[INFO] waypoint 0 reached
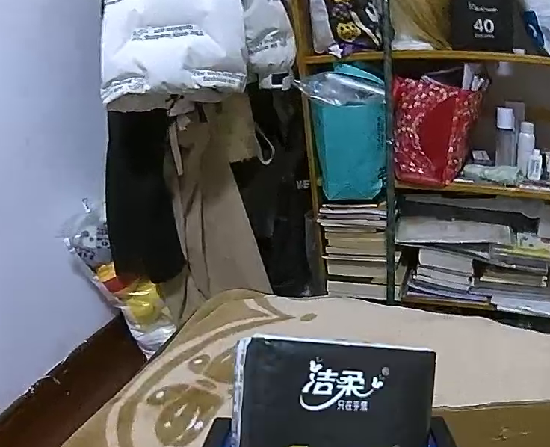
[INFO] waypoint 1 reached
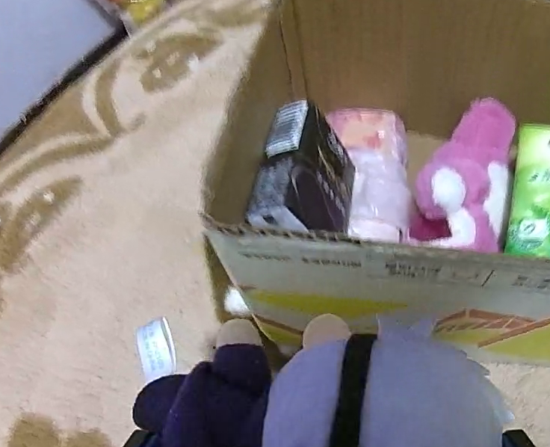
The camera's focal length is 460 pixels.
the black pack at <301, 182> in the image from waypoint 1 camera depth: 17.6 centimetres
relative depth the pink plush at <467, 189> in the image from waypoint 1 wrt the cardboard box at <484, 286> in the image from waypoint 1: 5.4 centimetres
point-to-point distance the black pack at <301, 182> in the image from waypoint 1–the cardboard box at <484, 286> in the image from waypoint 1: 7.8 centimetres
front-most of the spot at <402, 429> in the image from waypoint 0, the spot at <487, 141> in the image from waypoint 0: the spot at <402, 429> in the image from waypoint 0
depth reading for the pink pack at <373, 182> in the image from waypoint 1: 22.6 centimetres
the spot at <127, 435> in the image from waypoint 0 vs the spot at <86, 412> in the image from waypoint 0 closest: the spot at <127, 435> in the image from waypoint 0
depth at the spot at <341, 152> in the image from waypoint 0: 108.1 centimetres
